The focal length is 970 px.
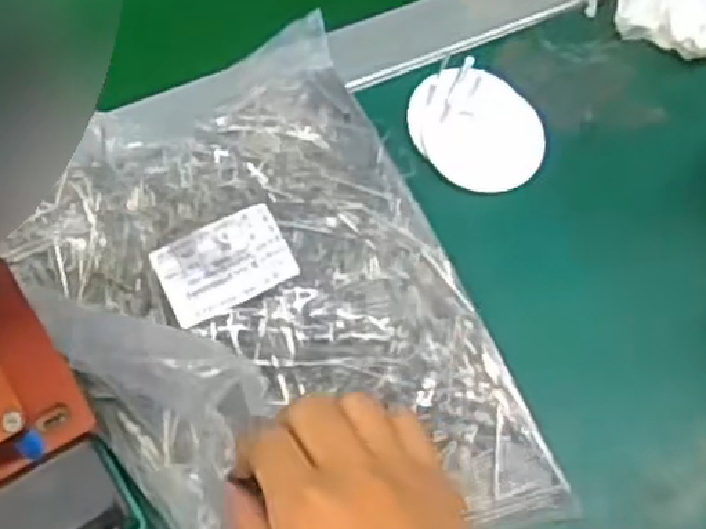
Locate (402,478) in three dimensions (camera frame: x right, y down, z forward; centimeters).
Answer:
(1.9, 8.1, 37.1)

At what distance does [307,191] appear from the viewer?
46.9cm

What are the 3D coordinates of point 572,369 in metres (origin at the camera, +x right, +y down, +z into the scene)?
(0.107, 0.051, 0.483)

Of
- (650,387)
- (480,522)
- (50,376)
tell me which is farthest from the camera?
(650,387)

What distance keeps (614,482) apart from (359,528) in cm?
15.4

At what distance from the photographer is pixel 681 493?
44.9 cm

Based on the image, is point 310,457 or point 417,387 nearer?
point 310,457

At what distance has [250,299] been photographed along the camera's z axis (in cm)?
44.8

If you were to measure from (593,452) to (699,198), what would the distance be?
5.65 inches

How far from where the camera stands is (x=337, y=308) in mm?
445

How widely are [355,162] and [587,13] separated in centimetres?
17.7

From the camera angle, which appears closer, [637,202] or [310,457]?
[310,457]

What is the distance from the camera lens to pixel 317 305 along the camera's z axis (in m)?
0.445

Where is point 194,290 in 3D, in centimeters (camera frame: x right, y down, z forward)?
(-7.2, 1.2, 44.0)

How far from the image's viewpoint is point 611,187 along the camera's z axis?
51.1 cm

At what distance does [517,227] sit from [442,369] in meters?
0.107

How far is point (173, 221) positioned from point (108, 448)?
4.39 inches

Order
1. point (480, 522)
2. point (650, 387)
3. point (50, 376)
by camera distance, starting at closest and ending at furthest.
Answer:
point (50, 376) < point (480, 522) < point (650, 387)

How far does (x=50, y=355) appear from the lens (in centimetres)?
38.4

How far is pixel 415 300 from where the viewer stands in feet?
1.480

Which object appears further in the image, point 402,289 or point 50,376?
point 402,289

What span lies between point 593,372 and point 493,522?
0.098 metres

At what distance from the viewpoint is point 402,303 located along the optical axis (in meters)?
0.449
